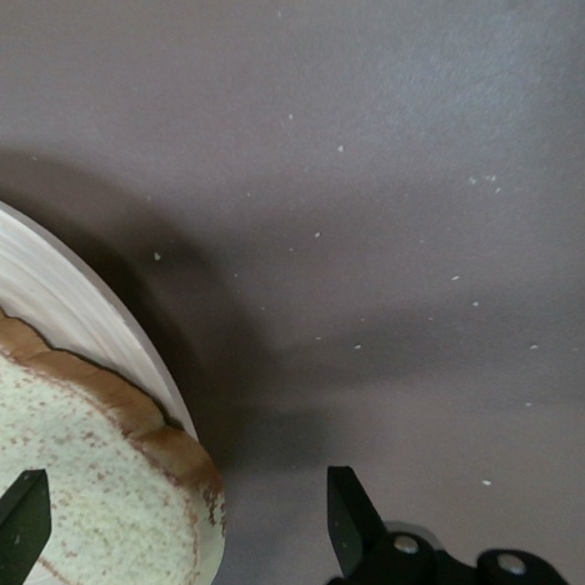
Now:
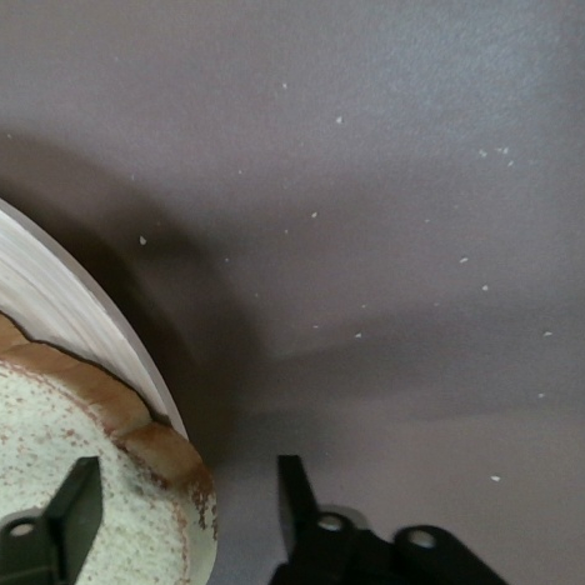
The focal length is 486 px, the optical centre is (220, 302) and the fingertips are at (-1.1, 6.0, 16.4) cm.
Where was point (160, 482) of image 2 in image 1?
[173, 480]
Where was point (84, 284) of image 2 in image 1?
[104, 296]
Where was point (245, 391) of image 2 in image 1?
[252, 395]
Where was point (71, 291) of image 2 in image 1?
[92, 303]
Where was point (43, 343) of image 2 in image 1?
[63, 351]
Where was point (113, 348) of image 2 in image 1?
[130, 356]
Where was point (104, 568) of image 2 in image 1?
[118, 562]
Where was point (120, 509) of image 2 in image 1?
[135, 506]
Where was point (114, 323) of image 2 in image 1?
[131, 332]
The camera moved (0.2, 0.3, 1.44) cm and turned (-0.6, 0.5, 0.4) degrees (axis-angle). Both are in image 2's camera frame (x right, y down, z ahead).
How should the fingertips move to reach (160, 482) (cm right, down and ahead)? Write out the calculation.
Match in image 1: (173, 480)
Lens distortion: small
Corrected for the turn = (173, 480) rotated by (0.6, -0.5, -0.4) degrees = (170, 475)
Shift in x = 170 - 160 = 10 px
Pixels from centre = 170 - 220 = -50 px
Depth = (focal length * move right - pixels from centre * move ahead) / shift = (486 * 0.2 - (-50) * 1.44) / 10 = (97.2 - (-72)) / 10 = 169.2 / 10 = 16.9 cm
Right of the camera = (x - centre x) * depth / focal length = (160 - 220) * 16.9 / 486 = -2.1 cm
Down from the camera = (y - centre y) * depth / focal length = (482 - 302) * 16.9 / 486 = 6.3 cm
Offset = (right, down, depth) - fingertips = (-2.1, 6.3, 16.9) - (-1.1, 6.0, 16.4) = (-1.0, 0.3, 0.5) cm
Would the fingertips close on that exact spot? yes
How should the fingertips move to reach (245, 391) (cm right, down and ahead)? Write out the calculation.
Match in image 1: (252, 395)
Lens distortion: small
Corrected for the turn = (252, 395) rotated by (0.6, -0.5, -0.4) degrees = (248, 389)
Shift in x = 248 - 245 = 3 px, too small to triangulate
Depth ≈ 20.5 cm
Right of the camera = (x - centre x) * depth / focal length = (245 - 220) * 20.5 / 486 = 1.1 cm
Down from the camera = (y - centre y) * depth / focal length = (391 - 302) * 20.5 / 486 = 3.8 cm
Offset = (right, down, depth) - fingertips = (1.1, 3.8, 20.5) - (-1.1, 6.0, 16.4) = (2.2, -2.2, 4.1) cm
Would the fingertips close on that exact spot? no
